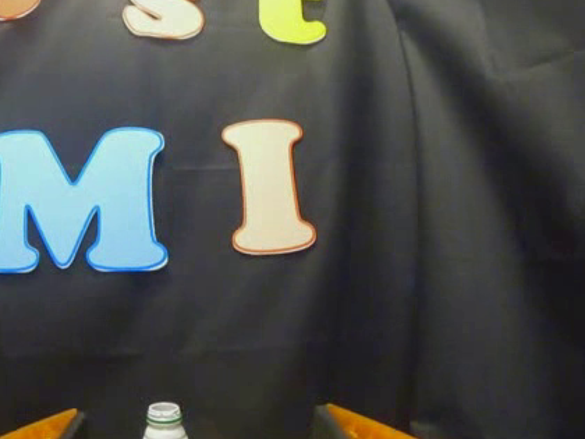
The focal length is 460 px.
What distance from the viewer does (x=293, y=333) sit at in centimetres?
82.6

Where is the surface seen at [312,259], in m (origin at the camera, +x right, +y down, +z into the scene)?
(0.040, 0.087, 0.862)

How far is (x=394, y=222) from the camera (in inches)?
34.98

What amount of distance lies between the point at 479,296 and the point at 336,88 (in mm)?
553

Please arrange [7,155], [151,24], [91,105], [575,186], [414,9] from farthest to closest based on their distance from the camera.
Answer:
1. [414,9]
2. [151,24]
3. [91,105]
4. [7,155]
5. [575,186]

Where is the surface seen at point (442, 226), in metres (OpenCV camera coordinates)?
(0.288, 0.013, 0.841)

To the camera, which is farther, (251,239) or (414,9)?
(414,9)

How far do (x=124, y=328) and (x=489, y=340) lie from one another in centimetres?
64.0

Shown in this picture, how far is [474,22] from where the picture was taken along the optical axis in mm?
801

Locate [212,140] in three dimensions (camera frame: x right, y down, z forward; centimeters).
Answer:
(-14.6, -17.2, 83.5)

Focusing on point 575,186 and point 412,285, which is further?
point 412,285

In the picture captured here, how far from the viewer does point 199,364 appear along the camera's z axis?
2.504ft

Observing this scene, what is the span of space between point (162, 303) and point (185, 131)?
1.192 ft

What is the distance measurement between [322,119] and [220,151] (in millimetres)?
232

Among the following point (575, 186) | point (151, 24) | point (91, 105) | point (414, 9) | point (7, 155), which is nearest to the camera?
point (575, 186)

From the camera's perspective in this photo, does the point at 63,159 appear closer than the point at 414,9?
Yes

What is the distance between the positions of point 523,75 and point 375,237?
45.8 cm

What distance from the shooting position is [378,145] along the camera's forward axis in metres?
0.925

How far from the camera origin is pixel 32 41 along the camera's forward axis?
736 mm

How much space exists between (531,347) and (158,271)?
26.09 inches

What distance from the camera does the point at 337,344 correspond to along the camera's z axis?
85.5 centimetres

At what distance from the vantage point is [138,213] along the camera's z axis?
0.766 metres

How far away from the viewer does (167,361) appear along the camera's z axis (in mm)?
746
